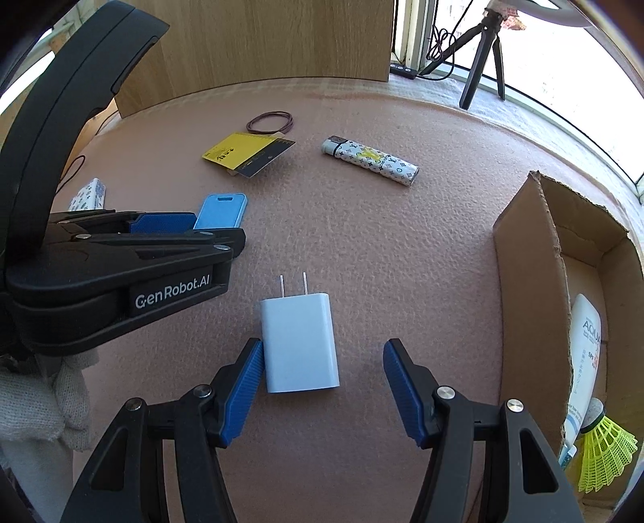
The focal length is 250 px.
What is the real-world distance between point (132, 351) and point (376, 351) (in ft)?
0.54

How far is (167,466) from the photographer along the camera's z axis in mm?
101

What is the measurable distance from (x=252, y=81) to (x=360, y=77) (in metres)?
0.17

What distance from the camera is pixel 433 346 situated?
129 mm

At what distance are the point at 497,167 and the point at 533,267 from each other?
0.510 ft

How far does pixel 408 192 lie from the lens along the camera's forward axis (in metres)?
0.17

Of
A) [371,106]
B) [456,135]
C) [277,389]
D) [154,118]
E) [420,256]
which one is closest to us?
[277,389]

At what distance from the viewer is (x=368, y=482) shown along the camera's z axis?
0.10 meters

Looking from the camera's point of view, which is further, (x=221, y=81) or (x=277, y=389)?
(x=221, y=81)

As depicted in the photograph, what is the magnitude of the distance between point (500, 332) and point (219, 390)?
160 millimetres

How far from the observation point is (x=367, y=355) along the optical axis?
130 mm

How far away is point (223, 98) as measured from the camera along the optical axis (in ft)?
0.89

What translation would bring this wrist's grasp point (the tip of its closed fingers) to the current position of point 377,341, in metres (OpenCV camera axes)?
(0.029, -0.002, 0.003)

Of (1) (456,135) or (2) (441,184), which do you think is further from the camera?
(1) (456,135)

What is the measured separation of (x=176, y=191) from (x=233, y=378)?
0.619ft

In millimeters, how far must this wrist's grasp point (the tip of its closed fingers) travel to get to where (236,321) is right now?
55

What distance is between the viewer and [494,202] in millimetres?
172

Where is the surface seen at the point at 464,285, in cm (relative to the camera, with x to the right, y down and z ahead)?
(9.2, 0.4, 14.3)

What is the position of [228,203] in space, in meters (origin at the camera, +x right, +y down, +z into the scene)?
(-0.071, -0.057, 0.170)

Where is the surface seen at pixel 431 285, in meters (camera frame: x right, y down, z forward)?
(0.067, 0.004, 0.144)

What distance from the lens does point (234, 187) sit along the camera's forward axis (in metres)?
0.18

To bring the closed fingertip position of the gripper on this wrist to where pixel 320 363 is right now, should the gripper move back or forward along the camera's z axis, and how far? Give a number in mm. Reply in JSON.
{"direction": "back", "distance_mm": 20}

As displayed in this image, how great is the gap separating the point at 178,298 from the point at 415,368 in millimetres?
90

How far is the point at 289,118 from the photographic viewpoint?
22.0 cm

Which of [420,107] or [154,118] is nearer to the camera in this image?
[420,107]

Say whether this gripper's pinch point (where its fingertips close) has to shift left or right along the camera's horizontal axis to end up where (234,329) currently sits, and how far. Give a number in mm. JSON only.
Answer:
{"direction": "left", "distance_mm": 53}

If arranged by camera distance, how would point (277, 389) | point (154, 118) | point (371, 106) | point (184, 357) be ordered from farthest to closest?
1. point (154, 118)
2. point (371, 106)
3. point (184, 357)
4. point (277, 389)
